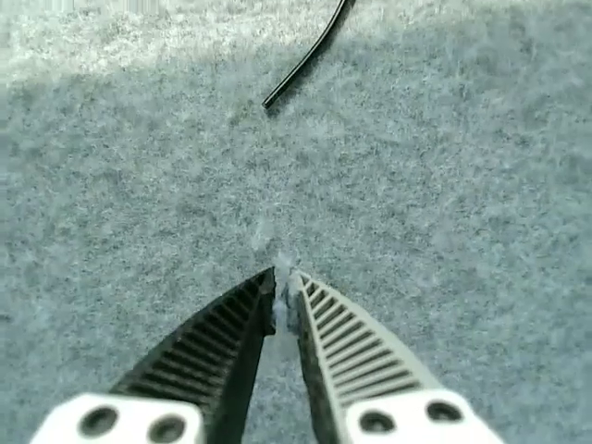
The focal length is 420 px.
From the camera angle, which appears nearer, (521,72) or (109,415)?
(109,415)

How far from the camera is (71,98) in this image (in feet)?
0.58

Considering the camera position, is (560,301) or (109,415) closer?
(109,415)

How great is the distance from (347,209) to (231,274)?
0.170ft

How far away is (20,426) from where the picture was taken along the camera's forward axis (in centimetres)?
15.8

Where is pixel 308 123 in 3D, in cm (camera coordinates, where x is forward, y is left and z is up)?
(17.0, -0.5, 4.0)

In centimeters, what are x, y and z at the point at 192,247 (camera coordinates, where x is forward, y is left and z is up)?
(16.5, 4.1, -1.0)

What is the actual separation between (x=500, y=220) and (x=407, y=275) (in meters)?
0.04

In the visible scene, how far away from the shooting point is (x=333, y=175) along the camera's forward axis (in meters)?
0.17

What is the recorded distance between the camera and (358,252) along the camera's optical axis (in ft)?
0.53

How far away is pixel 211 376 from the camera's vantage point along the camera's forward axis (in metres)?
0.09

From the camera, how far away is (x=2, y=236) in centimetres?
16.9

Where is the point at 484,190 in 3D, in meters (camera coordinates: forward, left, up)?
(0.163, -0.073, 0.013)

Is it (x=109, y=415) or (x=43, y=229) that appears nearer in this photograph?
(x=109, y=415)

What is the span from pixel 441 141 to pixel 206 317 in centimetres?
11.5

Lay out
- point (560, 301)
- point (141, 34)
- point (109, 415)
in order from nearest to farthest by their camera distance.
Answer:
point (109, 415) < point (560, 301) < point (141, 34)

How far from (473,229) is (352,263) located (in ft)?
0.16

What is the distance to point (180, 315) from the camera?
161 mm

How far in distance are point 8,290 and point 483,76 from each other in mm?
208

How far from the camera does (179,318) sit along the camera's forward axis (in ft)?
0.53

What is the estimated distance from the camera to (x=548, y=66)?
16.9cm

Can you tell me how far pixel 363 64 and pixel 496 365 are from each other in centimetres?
12.8

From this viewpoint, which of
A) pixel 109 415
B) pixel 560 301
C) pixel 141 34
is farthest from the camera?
pixel 141 34
